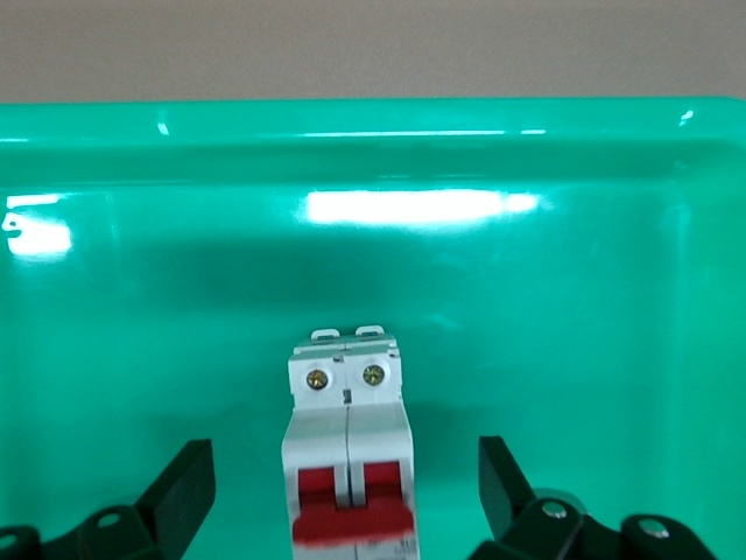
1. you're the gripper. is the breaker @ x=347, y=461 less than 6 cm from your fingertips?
yes
